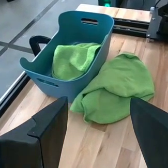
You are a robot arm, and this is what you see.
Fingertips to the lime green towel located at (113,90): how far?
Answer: 31.1 centimetres
